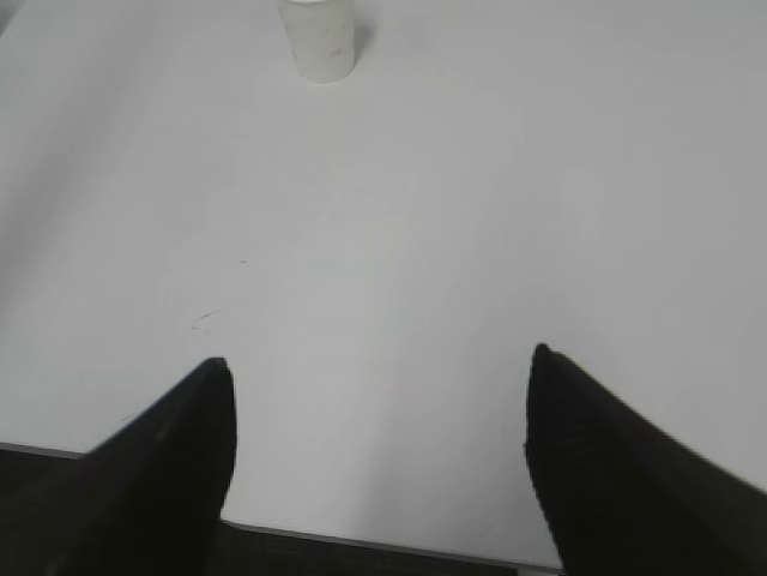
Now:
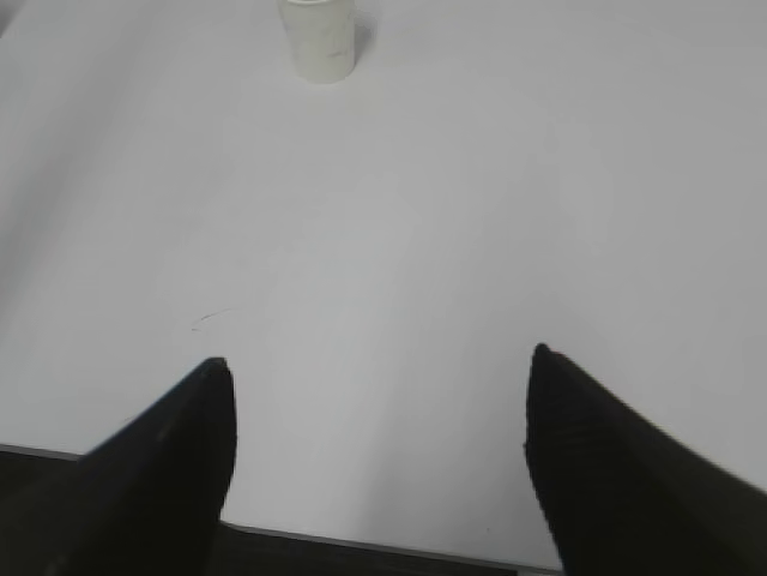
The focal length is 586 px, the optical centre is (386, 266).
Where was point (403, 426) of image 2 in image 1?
[403, 425]
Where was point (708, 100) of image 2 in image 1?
[708, 100]
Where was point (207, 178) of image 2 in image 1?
[208, 177]
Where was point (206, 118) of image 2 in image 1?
[206, 117]
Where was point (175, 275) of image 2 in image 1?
[175, 274]
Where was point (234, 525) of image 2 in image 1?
[234, 523]
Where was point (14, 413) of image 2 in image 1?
[15, 412]
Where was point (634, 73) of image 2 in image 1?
[634, 73]
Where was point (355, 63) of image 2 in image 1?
[355, 62]
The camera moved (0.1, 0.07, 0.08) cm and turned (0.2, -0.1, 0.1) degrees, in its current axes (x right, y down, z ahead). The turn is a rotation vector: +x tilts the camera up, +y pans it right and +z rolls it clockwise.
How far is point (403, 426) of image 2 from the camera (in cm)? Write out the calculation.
Same point in image 1: (403, 425)
Lens distortion: small
Without the rotation = (403, 425) rotated by (-0.2, 0.1, -0.1) degrees = (404, 427)
Parallax in x = 404 - 403 = 1 px, too small to triangulate
Estimated depth ≈ 34.3 cm
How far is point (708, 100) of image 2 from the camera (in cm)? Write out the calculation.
Same point in image 1: (708, 100)
Lens distortion: small
Without the rotation = (708, 100) rotated by (-0.2, 0.1, -0.1) degrees = (709, 101)
Parallax in x = 709 - 708 = 1 px, too small to triangulate
Estimated depth ≈ 49.5 cm
